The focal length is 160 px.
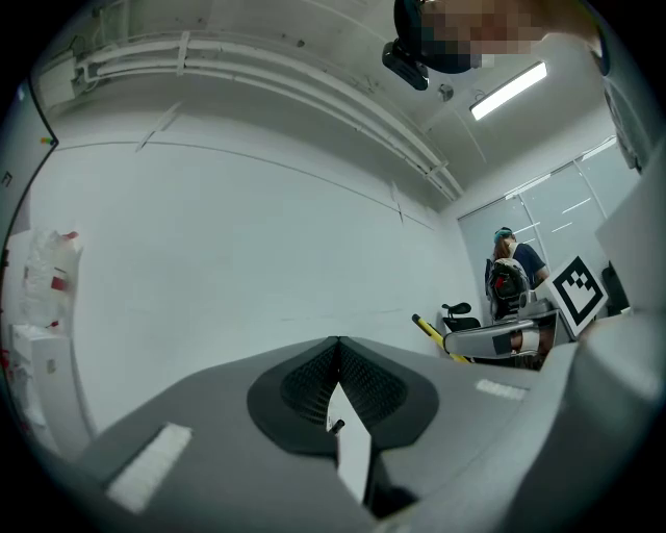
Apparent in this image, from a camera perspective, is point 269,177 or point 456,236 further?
point 456,236

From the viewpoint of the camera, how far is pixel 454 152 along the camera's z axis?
2034 millimetres

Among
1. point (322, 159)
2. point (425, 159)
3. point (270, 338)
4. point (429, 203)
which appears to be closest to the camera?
point (270, 338)

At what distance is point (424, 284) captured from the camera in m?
1.49

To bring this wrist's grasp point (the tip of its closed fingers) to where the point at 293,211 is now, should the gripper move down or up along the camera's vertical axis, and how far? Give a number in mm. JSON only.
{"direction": "up", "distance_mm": 386}

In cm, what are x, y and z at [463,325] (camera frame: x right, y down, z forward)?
(123.8, 58.5, 119.9)

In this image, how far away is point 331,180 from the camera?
120.8cm

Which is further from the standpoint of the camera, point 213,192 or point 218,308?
point 213,192

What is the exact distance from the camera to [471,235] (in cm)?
189.5

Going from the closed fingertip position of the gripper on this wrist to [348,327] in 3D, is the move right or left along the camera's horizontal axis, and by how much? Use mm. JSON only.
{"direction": "right", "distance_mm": 77}

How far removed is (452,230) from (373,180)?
5.306 feet

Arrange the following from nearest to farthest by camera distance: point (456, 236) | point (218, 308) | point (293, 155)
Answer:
point (218, 308) → point (293, 155) → point (456, 236)

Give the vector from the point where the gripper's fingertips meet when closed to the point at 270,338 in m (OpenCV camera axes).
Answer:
(-0.320, 0.309, 0.580)

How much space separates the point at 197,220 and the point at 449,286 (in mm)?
2593

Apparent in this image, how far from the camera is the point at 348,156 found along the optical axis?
1.47m

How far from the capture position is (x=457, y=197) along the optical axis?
2064 millimetres

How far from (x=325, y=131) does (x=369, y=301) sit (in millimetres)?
1789

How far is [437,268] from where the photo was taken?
5.772 feet

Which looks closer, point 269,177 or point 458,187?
point 269,177

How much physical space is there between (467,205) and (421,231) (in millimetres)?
1126

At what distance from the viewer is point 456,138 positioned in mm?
1769

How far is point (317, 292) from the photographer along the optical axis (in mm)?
891

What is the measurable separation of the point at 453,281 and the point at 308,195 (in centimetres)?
223.2

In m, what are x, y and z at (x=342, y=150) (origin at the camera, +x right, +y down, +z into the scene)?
(0.091, -1.213, 1.456)

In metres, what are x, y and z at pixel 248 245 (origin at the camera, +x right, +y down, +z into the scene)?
(-0.448, -0.100, 0.756)

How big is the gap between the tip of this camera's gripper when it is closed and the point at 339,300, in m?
0.86

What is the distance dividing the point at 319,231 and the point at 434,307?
4.728 ft
